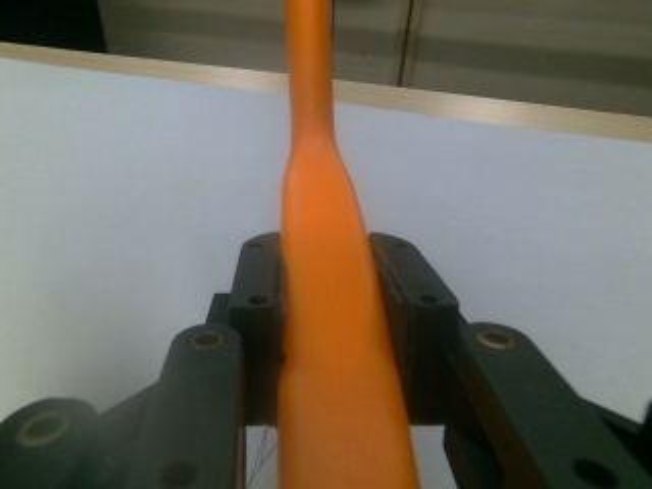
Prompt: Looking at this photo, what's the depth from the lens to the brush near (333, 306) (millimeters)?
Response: 90

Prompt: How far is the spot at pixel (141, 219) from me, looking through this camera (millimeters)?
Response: 240

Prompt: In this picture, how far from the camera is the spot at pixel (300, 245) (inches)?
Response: 4.2

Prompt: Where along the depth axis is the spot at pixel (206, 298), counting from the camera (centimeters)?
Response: 19.9

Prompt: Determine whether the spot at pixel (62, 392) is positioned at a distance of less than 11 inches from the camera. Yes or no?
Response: yes

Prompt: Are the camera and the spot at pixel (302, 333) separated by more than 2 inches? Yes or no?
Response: yes

